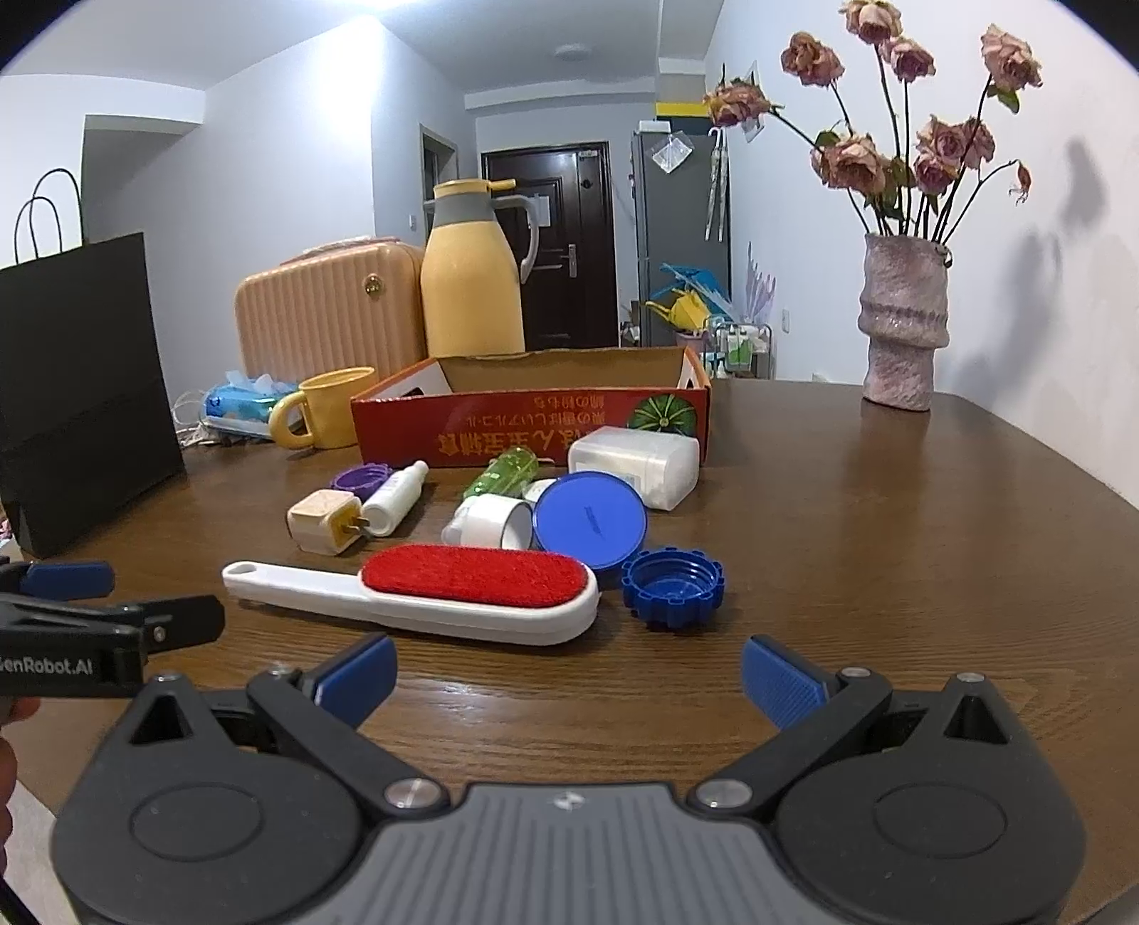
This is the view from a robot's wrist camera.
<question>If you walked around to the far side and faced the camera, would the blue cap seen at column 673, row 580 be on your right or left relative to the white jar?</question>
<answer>left</answer>
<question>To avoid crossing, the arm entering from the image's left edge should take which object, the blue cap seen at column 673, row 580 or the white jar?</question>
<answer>the white jar</answer>
